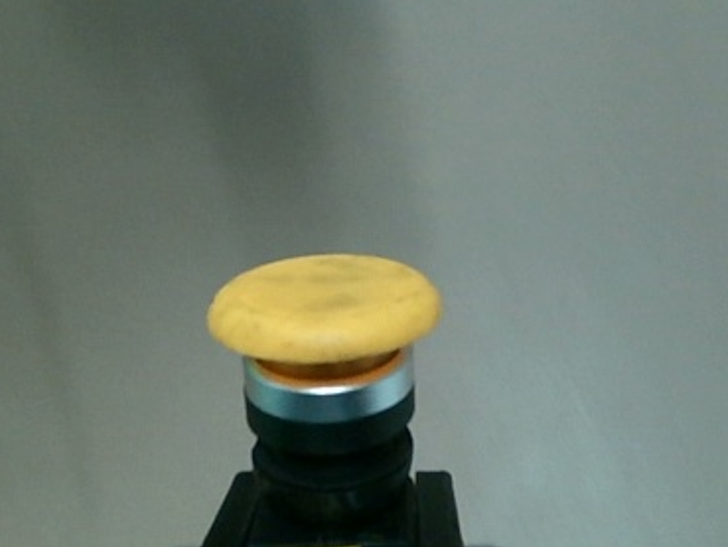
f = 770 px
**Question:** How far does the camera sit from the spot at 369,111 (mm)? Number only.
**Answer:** 328

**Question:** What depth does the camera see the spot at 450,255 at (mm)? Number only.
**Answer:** 332

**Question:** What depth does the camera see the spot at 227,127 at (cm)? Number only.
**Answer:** 33.3

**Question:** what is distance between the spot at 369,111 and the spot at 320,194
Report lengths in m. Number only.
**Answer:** 0.042

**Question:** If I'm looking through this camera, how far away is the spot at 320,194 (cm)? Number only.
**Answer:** 33.3

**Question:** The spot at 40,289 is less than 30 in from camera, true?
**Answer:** Yes.

